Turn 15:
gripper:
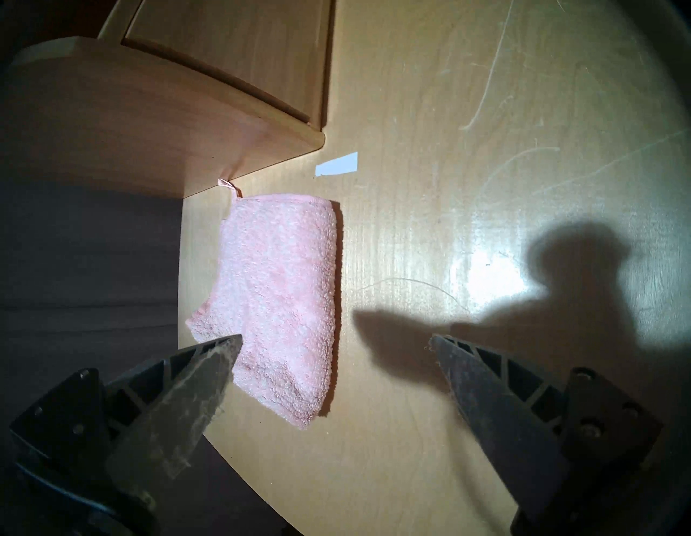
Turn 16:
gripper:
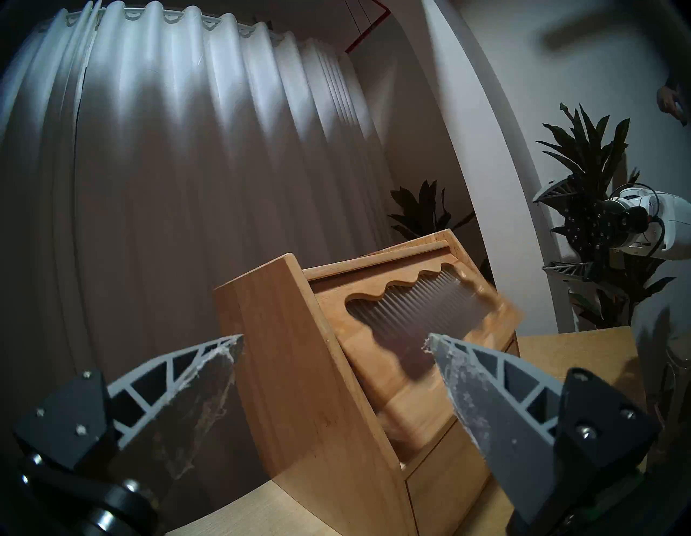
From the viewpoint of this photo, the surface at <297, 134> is 1565 mm away.
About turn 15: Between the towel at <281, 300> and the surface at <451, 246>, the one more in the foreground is the surface at <451, 246>.
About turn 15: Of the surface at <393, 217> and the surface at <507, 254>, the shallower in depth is the surface at <507, 254>.
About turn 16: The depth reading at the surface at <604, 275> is 278 mm.
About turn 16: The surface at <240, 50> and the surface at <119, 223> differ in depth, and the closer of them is the surface at <119, 223>.
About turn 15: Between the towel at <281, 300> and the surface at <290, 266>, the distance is 36 mm.
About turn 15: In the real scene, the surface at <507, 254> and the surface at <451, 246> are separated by 31 mm, point to point.
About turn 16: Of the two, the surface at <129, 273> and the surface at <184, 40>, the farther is the surface at <184, 40>.
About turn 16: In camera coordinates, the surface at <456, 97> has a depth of 1118 mm.
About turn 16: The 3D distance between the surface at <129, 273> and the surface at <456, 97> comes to 1574 mm.
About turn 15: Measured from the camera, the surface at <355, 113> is 203 mm away.
